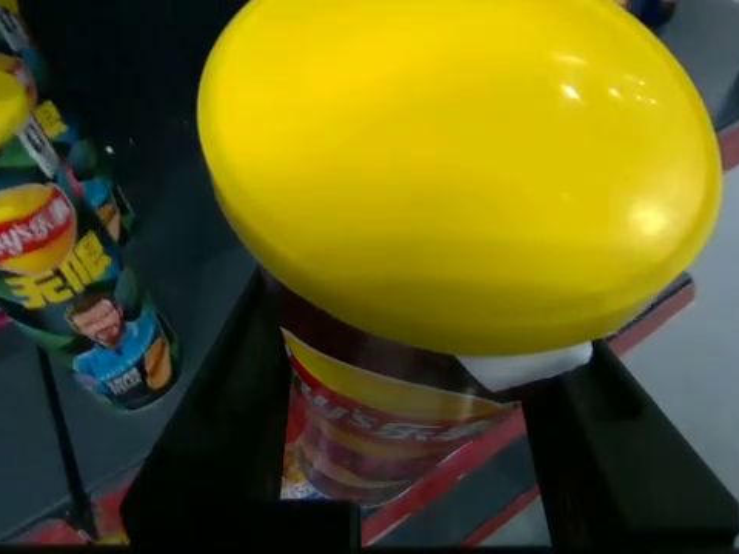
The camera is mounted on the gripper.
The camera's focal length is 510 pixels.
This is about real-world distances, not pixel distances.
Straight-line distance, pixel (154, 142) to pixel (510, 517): 1.007 m.
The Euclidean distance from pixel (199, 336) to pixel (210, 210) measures 0.143 m.
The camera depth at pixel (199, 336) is 0.364 m.
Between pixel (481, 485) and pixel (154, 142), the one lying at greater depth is pixel (481, 485).
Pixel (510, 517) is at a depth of 1.056 m.
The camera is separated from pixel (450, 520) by 1.025 m.
